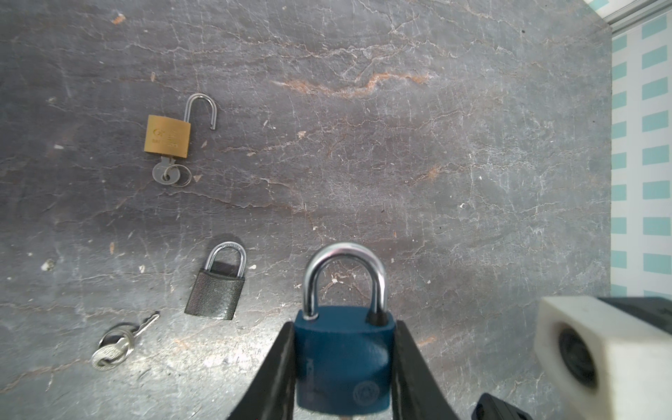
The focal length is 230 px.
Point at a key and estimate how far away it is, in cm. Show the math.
Location: (113, 353)
Edges: (112, 329), (134, 346)
Size in the image = sqrt((134 - 112)^2 + (346 - 329)^2) = 28 px
Real size ≈ 1.8 cm
Depth = focal length * real size / size in the image = 230 * 1.8 / 28 = 14.8 cm
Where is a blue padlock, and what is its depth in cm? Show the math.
Location: (344, 338)
Edges: (294, 325), (393, 332)
Size in the image = sqrt((393 - 294)^2 + (332 - 325)^2) = 99 px
Real size ≈ 3.6 cm
Depth = focal length * real size / size in the image = 230 * 3.6 / 99 = 8.4 cm
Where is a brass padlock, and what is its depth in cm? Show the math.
Location: (166, 137)
Edges: (154, 179), (195, 93)
Size in the image = sqrt((195 - 154)^2 + (179 - 93)^2) = 95 px
Real size ≈ 6.6 cm
Depth = focal length * real size / size in the image = 230 * 6.6 / 95 = 16.0 cm
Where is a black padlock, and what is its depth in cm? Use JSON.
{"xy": [215, 292], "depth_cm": 16.7}
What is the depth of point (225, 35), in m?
0.19
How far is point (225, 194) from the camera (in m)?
0.18
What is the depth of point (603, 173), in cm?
42.7
